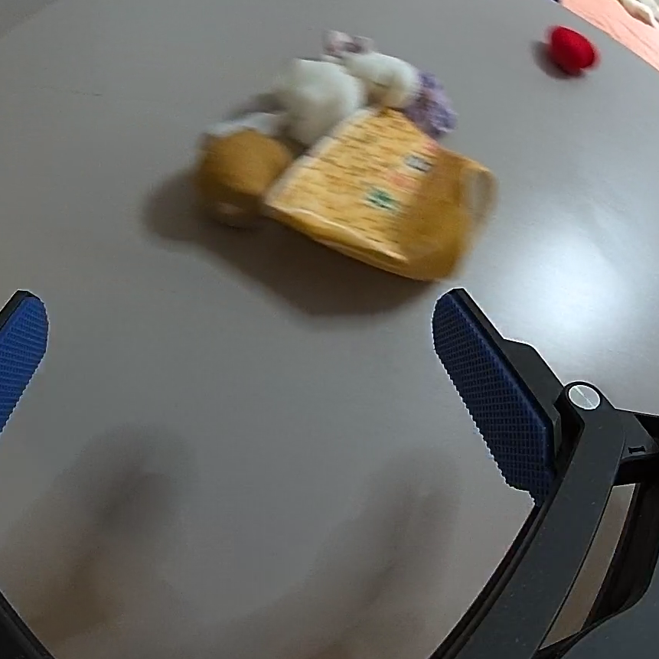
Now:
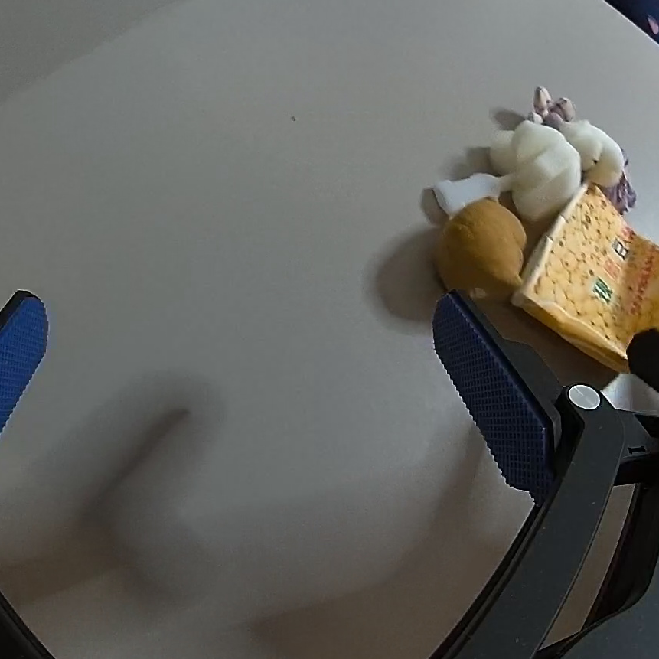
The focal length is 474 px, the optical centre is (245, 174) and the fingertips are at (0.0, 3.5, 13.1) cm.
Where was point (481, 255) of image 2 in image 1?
[218, 172]
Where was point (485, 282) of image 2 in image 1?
[230, 196]
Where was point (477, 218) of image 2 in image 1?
[223, 144]
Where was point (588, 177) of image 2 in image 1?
[378, 102]
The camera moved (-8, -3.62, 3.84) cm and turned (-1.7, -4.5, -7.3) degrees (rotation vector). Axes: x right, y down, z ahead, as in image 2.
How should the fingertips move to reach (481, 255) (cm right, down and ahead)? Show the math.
In image 1: (218, 172)
Lens distortion: too large to triangulate
Depth by eye ≈ 15.6 cm
Right of the camera ≈ 8.6 cm
Down from the camera ≈ 2.9 cm
From the fingertips = (right, down, depth) - fingertips = (8.6, 2.9, 15.6) - (0.0, 3.5, 13.1) = (8.6, -0.6, 2.5) cm
Is that point where the fingertips would close? no
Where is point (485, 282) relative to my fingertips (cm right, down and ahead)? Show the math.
In image 1: (230, 196)
Lens distortion: too large to triangulate
Depth by eye ≈ 15.7 cm
Right of the camera ≈ 8.9 cm
Down from the camera ≈ 4.0 cm
From the fingertips = (right, down, depth) - fingertips = (8.9, 4.0, 15.7) - (0.0, 3.5, 13.1) = (8.9, 0.5, 2.6) cm
Is that point where the fingertips would close? no
